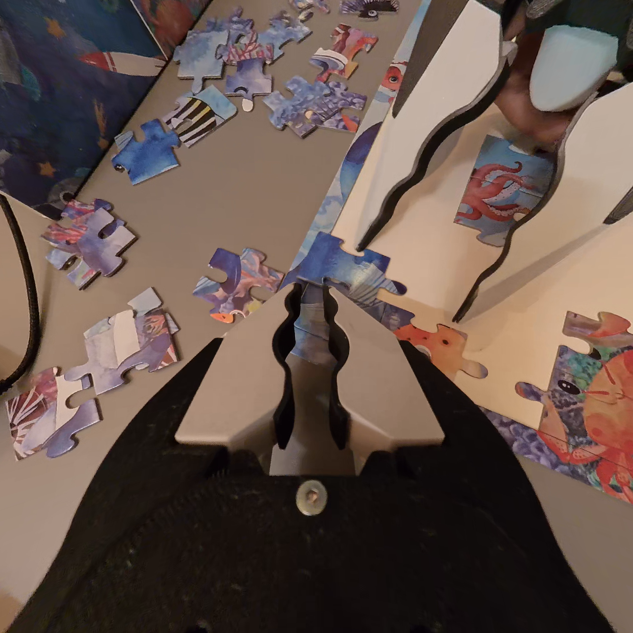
| farthest of the point at (454, 569) and the point at (296, 75) | the point at (296, 75) |
| the point at (134, 212) or the point at (565, 549) farther away | the point at (134, 212) |
| depth reading for the point at (24, 288) | 0.167 m |
| direct distance the point at (134, 212)–the point at (296, 75) | 0.157 m |
